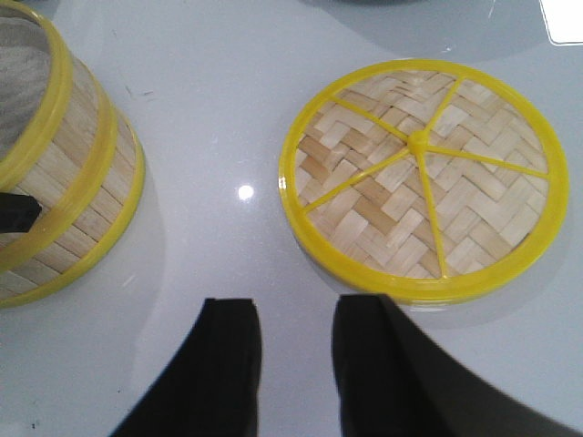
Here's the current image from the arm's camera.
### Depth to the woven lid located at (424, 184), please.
32.9cm

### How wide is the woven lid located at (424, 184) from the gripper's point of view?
21.7cm

